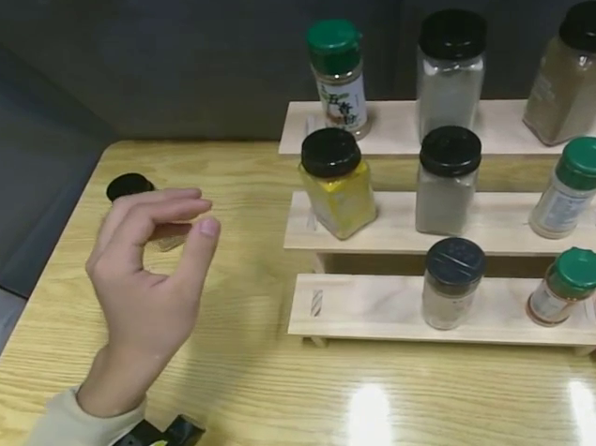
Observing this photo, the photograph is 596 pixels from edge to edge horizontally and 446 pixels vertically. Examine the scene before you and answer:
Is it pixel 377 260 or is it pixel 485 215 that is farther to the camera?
pixel 377 260

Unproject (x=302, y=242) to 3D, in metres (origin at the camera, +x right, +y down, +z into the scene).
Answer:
(0.004, 0.019, 0.400)

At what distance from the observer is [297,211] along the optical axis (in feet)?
1.389

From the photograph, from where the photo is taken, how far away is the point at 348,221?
0.364m

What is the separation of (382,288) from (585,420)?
0.219 metres

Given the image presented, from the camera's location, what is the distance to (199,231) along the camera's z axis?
0.329m

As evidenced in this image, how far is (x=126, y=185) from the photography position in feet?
1.665

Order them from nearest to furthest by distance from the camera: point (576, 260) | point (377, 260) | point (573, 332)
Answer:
1. point (576, 260)
2. point (573, 332)
3. point (377, 260)

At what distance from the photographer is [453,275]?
0.295m

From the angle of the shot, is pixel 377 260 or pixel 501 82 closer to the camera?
pixel 501 82

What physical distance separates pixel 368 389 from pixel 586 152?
0.978 ft

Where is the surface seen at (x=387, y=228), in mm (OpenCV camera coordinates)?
(77, 5, 390)

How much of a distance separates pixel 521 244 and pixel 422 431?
0.668 feet

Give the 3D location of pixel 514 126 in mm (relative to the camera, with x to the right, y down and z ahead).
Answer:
(175, -88, 352)

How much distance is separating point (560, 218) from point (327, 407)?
0.919ft

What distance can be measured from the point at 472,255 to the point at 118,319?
0.239 metres

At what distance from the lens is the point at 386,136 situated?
37.5 centimetres

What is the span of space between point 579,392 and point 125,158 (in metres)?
0.635

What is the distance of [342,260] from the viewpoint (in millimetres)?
519

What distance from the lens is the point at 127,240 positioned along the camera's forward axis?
31.7cm

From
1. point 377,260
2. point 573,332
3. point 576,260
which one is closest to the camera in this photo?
point 576,260

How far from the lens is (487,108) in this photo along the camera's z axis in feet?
1.204

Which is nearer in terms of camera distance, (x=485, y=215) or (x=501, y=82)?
(x=485, y=215)
